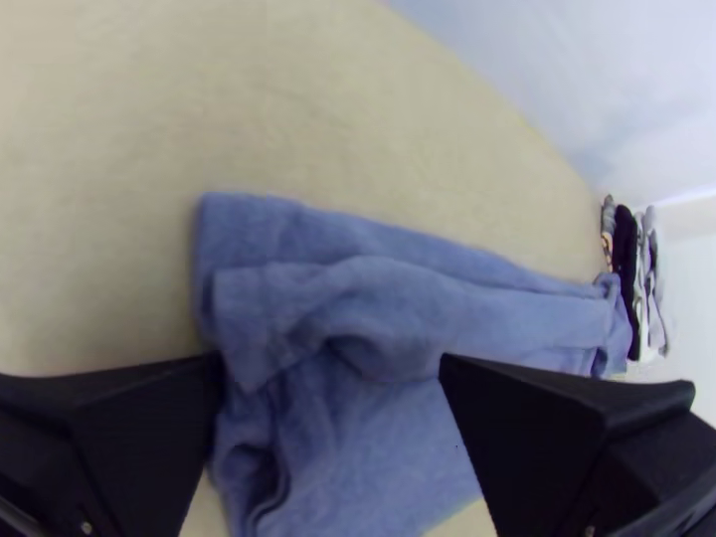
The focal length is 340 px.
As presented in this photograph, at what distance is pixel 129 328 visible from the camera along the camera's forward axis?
0.299 feet

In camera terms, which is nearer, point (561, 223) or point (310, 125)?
point (310, 125)

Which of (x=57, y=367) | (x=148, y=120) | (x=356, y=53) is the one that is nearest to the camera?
(x=57, y=367)

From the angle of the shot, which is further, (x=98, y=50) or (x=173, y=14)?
(x=173, y=14)

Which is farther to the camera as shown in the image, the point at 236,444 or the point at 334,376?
the point at 334,376

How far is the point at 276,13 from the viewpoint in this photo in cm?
14.5

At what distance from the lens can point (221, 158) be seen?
0.119 m

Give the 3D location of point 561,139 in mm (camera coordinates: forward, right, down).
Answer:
(541, 392, -246)

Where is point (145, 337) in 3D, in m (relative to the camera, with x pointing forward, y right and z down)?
(0.094, -0.068, 0.022)

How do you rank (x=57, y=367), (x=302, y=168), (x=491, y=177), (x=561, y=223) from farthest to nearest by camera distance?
(x=561, y=223) > (x=491, y=177) > (x=302, y=168) > (x=57, y=367)

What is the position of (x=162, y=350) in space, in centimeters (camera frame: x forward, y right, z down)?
(9.7, -6.4, 2.7)

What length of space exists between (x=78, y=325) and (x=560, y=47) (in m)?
0.530

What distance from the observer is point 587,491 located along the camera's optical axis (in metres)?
0.042

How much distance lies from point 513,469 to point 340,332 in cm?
7.0

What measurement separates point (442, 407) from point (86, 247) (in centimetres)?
16.1

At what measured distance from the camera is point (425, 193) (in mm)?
192

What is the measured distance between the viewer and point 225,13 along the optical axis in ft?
0.412

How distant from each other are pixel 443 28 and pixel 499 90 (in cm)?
10.4

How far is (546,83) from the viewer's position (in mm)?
397

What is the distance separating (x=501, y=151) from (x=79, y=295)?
0.313 m

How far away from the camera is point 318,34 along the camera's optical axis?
16.1 centimetres

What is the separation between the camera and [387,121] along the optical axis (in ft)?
0.597
